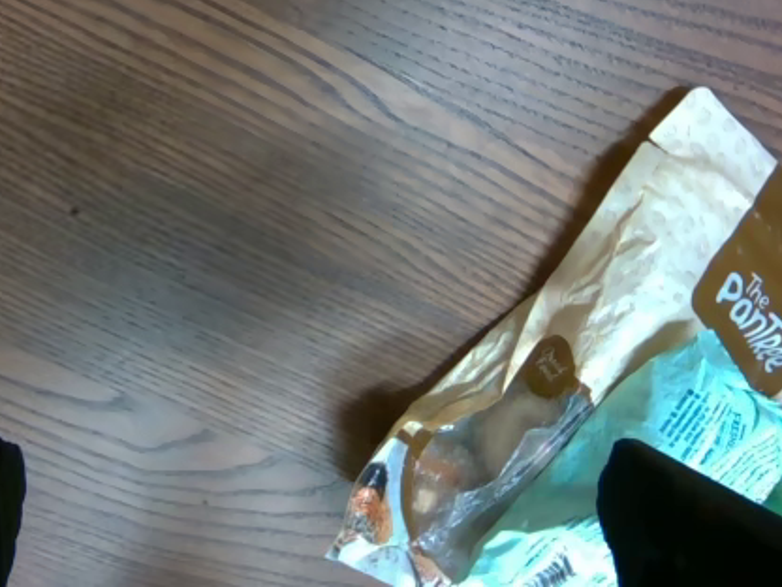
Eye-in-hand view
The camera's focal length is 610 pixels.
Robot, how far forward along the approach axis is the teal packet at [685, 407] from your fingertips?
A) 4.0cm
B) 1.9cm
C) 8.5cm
C)
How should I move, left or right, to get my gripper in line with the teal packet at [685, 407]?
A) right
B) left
A)
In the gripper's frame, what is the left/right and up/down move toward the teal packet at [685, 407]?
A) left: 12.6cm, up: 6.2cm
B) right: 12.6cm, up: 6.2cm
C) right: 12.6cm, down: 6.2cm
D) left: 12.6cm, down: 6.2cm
C)
